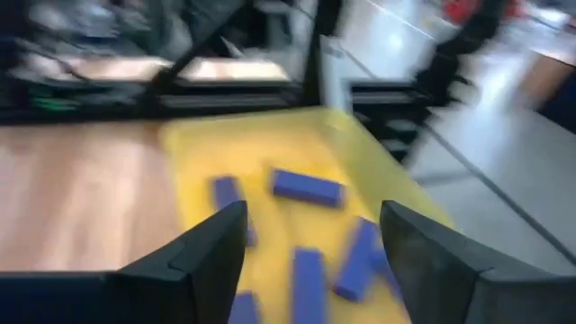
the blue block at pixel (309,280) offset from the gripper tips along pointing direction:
8 cm
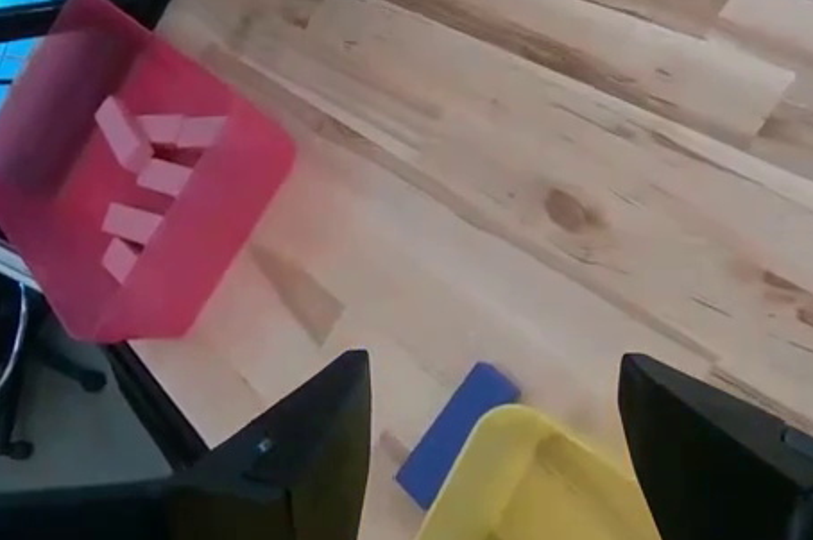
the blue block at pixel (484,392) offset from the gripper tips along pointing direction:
16 cm
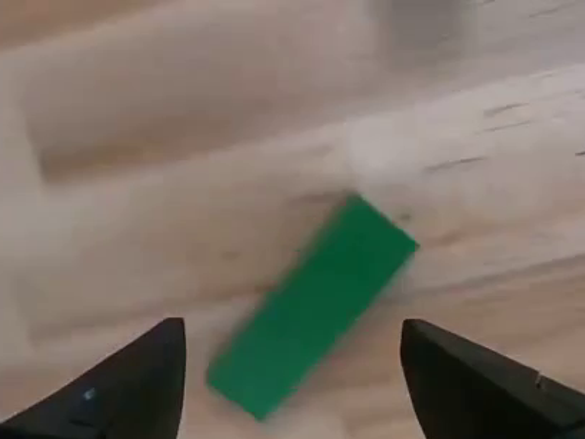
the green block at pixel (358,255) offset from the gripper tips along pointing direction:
4 cm
